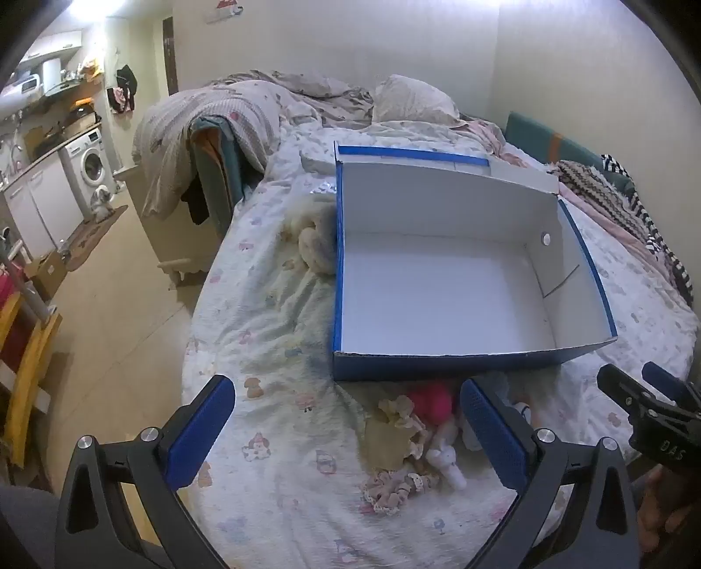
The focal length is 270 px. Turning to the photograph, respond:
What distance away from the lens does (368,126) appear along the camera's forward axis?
1.048m

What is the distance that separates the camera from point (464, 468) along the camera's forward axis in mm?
212

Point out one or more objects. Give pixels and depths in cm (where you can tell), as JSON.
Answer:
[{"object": "washing machine", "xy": [92, 164]}, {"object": "pink plush", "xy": [432, 401], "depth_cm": 23.5}, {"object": "pillow", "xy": [408, 101], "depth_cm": 96.6}, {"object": "small white plush", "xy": [447, 462], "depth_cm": 19.9}, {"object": "cream plush", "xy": [313, 245], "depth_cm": 35.9}]

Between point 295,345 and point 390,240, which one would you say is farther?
point 390,240

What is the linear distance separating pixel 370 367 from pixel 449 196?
0.821ft

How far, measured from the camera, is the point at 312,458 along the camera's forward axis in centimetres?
22.4

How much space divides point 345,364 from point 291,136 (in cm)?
86.3

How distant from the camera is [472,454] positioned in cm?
22.2

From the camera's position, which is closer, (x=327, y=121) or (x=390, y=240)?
(x=390, y=240)

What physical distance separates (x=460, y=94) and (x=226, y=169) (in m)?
1.726

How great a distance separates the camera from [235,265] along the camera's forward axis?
0.378 metres

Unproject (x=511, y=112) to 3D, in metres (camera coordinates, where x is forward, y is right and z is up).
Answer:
(1.137, 1.005, 1.139)

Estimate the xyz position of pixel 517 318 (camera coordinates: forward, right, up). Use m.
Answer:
(0.331, 0.243, -0.029)

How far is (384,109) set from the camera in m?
0.995

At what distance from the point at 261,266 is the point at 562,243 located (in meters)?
0.450

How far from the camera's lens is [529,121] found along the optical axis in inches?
39.87

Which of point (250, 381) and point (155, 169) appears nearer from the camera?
point (250, 381)

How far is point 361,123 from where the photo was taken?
108.1 centimetres
